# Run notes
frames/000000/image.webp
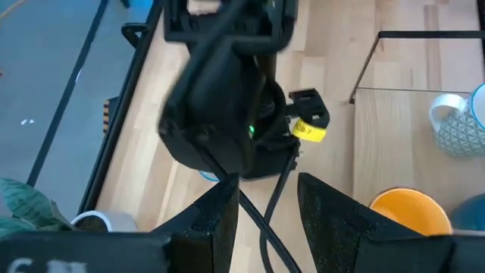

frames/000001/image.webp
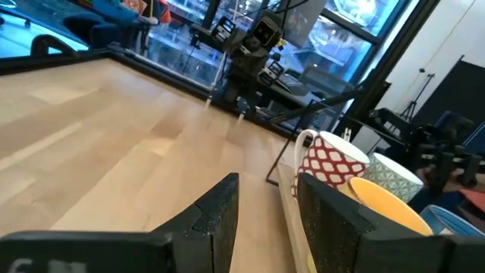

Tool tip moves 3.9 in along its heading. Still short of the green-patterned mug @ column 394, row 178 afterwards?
Yes

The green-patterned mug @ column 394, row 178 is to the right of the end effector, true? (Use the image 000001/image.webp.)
Yes

